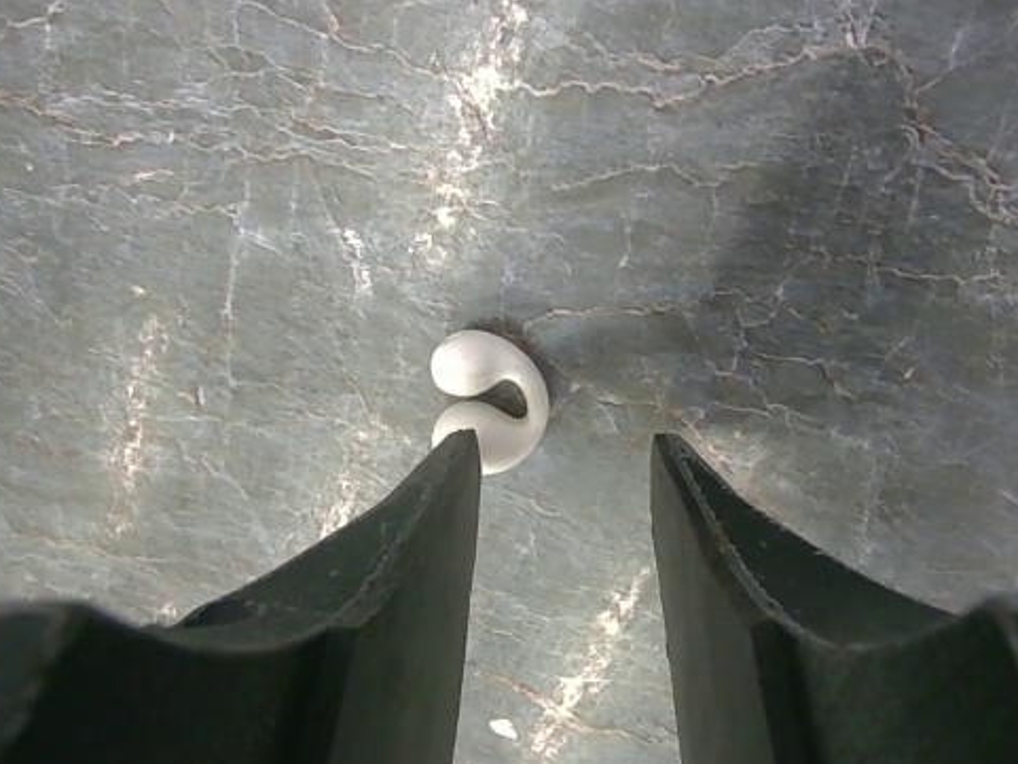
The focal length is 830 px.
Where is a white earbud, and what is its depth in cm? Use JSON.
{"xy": [475, 358], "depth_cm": 15.8}
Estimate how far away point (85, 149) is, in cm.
17.0
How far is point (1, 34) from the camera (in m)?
0.164
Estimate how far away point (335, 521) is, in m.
0.194
